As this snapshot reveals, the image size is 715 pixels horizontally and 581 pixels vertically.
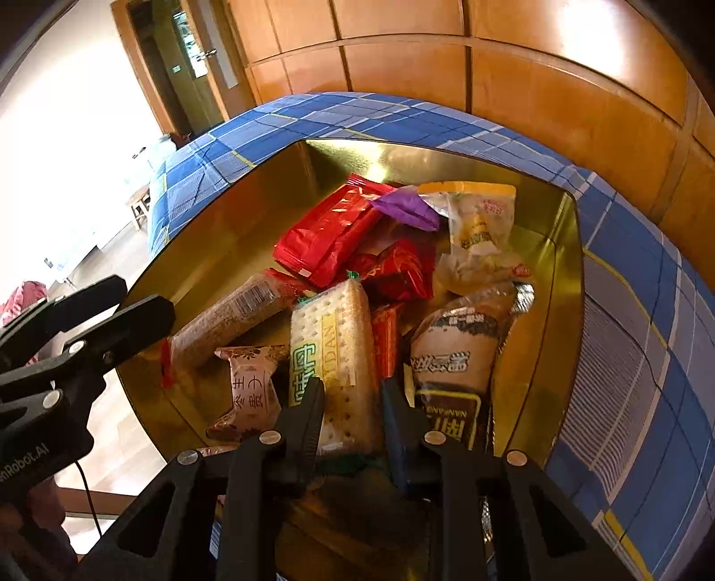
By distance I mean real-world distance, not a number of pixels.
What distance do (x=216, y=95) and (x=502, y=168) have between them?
2.04m

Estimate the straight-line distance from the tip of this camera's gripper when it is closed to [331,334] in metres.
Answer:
0.03

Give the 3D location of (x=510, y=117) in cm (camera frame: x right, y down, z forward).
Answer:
(27.0, -33.4, 32.2)

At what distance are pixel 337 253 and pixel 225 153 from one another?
0.43 meters

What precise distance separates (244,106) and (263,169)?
2.45 metres

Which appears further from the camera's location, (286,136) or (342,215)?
(286,136)

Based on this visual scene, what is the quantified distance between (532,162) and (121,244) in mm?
2288

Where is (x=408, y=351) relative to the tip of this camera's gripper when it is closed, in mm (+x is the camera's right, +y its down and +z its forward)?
(28, -16, 10)

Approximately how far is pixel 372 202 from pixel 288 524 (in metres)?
0.22

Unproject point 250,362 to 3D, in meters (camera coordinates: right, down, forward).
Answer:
(-0.054, 0.026, 0.139)

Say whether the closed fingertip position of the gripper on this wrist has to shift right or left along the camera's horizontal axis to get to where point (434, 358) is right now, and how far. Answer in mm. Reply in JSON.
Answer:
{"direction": "right", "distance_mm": 37}

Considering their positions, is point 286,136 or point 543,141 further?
point 286,136

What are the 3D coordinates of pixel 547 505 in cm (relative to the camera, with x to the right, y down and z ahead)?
(5.0, 4.9, 4.4)

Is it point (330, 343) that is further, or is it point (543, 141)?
point (543, 141)

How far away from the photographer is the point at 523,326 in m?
0.15

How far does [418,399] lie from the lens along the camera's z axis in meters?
0.11

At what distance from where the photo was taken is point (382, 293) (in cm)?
16.2

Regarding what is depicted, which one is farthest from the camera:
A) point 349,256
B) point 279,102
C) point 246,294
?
point 279,102

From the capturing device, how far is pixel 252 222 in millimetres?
254

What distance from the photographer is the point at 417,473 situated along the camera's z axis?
6.4 centimetres

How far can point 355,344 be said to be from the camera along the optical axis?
0.13 metres

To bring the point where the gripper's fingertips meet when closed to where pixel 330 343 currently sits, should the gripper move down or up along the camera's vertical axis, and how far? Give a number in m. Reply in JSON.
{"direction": "up", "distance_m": 0.022}

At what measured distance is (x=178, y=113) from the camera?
7.472ft

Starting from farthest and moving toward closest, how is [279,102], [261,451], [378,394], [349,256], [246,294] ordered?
[279,102] > [349,256] > [246,294] > [378,394] > [261,451]

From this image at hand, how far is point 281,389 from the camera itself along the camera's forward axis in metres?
0.14

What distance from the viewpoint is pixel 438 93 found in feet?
1.31
